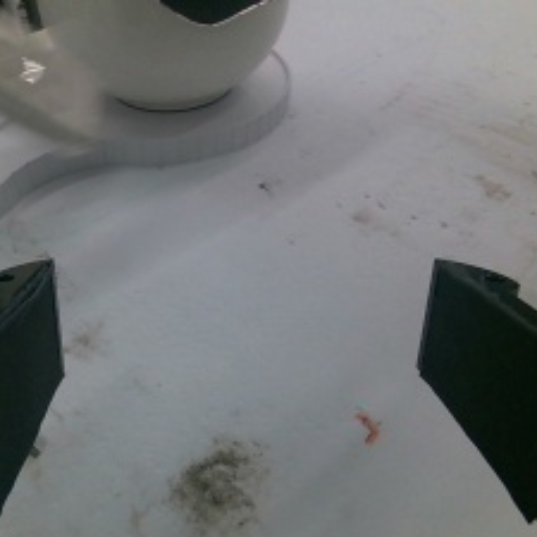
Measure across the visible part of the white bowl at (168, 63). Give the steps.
Real span ≈ 10.5 cm
Edges: (70, 54), (268, 54)
Span in the image = 268 − 70 = 198 px
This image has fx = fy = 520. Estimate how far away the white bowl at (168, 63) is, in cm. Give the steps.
Distance from the camera = focal length × real span ÷ span in the image = 520 × 10.5 ÷ 198 = 27.6 cm
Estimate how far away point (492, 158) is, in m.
0.286
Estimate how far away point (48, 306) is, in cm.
9.9
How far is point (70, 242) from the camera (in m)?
0.241
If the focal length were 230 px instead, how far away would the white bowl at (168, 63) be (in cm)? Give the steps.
Distance from the camera = focal length × real span ÷ span in the image = 230 × 10.5 ÷ 198 = 12.2 cm
